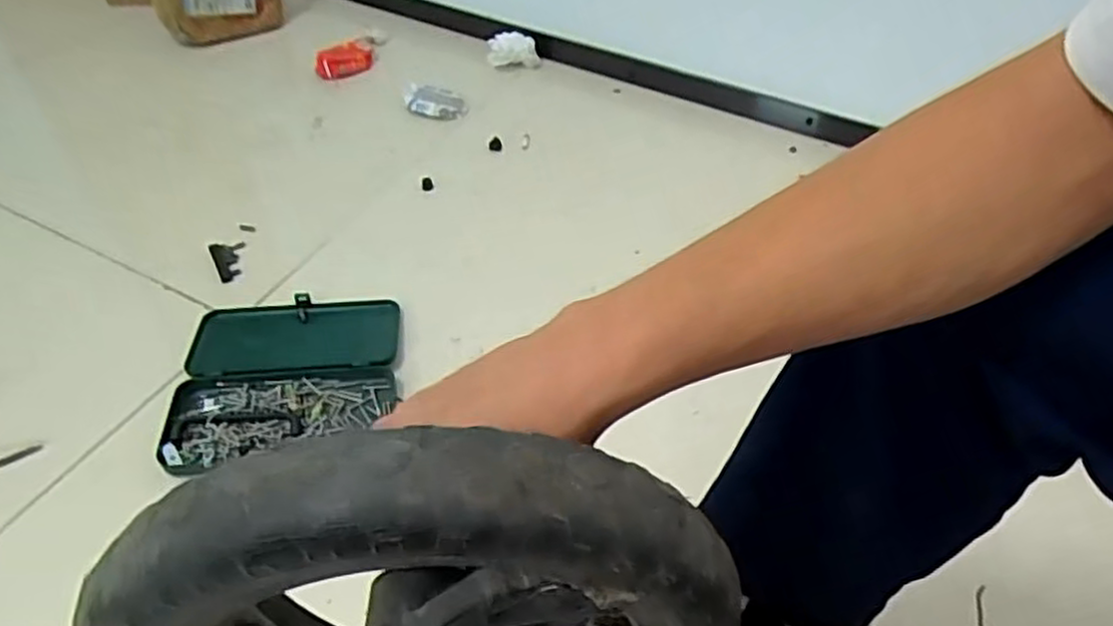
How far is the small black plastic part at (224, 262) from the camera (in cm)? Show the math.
Opposite edges: (225, 244), (225, 283)
Actual span ~ 5.3 cm
Span in pixels = 283 - 244 = 39 px
Focal length ~ 750 px
Depth = focal length * actual span / span in pixels = 750 * 5.3 / 39 = 101.9 cm
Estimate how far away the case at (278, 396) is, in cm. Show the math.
Opposite edges: (168, 408), (401, 341)
Actual span ~ 28.5 cm
Span in pixels = sqrt((401 - 168)**2 + (408 - 341)**2) = 242 px
Depth = focal length * actual span / span in pixels = 750 * 28.5 / 242 = 88.3 cm
